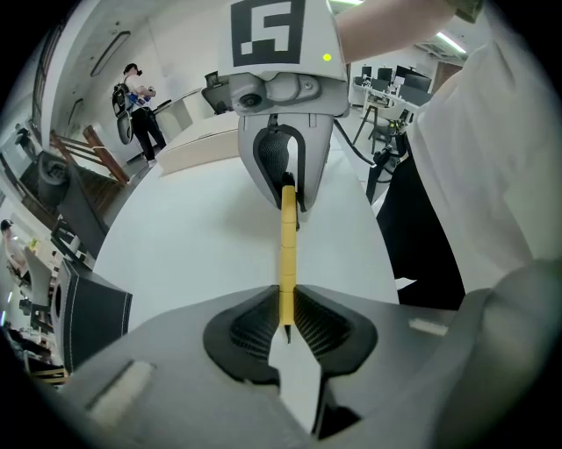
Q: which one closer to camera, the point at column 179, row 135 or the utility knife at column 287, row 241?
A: The utility knife at column 287, row 241.
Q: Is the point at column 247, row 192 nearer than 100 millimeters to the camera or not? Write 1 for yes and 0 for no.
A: 0
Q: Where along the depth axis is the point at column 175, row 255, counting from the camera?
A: Approximately 150 millimeters.
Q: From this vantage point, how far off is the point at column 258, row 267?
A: Approximately 135 millimeters.
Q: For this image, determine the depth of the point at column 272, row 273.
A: Approximately 131 millimeters.
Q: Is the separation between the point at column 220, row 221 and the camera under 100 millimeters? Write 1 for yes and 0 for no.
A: 0
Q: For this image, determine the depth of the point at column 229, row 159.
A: Approximately 267 millimeters.
